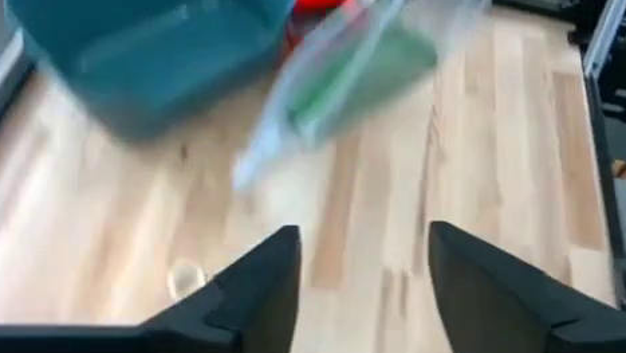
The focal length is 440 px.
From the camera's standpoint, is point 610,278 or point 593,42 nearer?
point 610,278

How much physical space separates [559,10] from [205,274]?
66.8 centimetres

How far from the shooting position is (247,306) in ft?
0.211

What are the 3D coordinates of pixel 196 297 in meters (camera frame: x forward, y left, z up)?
(0.068, 0.018, -0.019)

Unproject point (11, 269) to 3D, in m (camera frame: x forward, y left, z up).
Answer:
(0.440, 0.299, -0.092)

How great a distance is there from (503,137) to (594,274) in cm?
19.9

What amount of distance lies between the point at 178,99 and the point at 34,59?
0.226 m

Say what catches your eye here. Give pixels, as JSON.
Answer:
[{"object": "green roll", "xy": [363, 74]}]

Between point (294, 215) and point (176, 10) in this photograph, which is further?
point (176, 10)

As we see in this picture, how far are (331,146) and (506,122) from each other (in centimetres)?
24.8

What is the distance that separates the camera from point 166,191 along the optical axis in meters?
0.491

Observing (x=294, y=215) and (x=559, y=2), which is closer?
(x=294, y=215)

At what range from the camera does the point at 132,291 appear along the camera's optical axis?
17.40 inches

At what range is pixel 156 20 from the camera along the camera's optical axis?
579mm

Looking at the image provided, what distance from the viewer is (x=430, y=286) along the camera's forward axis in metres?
0.475

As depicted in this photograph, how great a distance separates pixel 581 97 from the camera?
620 mm

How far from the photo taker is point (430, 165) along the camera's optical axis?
0.542 m

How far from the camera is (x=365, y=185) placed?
1.706ft
